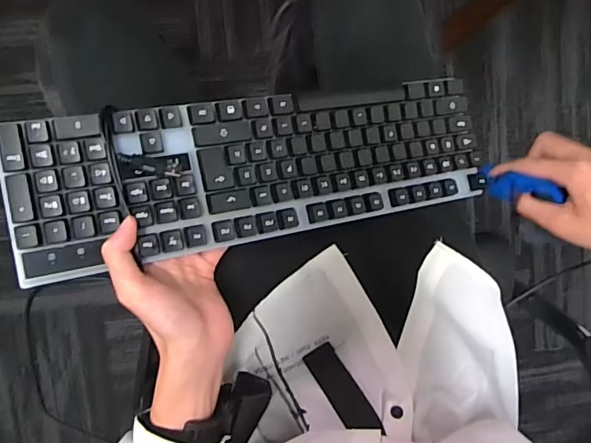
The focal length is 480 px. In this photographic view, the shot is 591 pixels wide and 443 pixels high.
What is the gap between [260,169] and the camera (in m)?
0.409

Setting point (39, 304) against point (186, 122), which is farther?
point (39, 304)

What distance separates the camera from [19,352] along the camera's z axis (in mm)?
1017

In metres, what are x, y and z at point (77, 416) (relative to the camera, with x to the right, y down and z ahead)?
(-0.482, 0.432, 1.051)

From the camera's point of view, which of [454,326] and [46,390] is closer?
[454,326]

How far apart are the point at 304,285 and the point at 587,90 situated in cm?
103.8

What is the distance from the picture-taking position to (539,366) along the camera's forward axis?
1265mm

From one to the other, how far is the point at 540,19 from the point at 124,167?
106.0 centimetres

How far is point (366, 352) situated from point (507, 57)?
0.876 metres

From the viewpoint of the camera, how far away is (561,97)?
1.174 m

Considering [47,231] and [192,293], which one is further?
[192,293]

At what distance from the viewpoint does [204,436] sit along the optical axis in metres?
0.377

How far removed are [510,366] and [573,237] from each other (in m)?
0.161

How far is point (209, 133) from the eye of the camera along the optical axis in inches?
15.80

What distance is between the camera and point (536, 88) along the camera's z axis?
1.134 m

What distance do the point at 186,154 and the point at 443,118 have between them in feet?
0.843

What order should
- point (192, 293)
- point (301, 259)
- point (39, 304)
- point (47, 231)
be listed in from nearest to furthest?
point (47, 231), point (192, 293), point (301, 259), point (39, 304)

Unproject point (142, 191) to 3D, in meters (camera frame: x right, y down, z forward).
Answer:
(-0.120, -0.023, 0.374)

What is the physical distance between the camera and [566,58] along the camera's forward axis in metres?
1.155

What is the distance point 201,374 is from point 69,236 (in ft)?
0.477

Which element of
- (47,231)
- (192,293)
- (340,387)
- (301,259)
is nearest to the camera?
(47,231)

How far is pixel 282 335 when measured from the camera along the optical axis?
51.2cm

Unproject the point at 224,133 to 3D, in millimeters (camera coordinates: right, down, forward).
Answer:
(-60, -74, 404)
